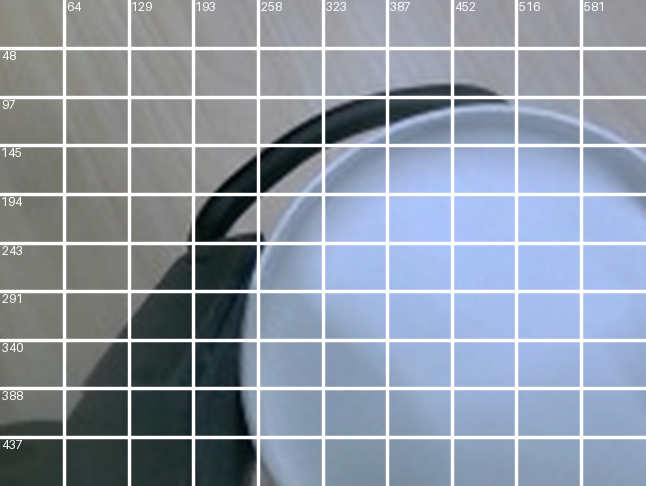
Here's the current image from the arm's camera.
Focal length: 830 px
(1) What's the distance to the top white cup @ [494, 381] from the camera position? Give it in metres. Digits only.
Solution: 0.081
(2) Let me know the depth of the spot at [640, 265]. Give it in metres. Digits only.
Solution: 0.082
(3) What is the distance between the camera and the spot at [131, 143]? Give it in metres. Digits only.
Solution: 0.301
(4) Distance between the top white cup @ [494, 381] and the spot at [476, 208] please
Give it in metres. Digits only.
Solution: 0.018
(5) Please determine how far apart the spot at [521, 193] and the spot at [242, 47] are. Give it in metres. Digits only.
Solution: 0.237
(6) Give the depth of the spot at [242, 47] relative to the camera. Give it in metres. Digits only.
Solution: 0.306
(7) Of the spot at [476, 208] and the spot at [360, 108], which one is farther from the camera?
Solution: spot at [360, 108]
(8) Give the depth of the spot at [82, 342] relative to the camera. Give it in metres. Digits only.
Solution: 0.283
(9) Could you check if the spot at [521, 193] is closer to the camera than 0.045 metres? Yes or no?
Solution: No
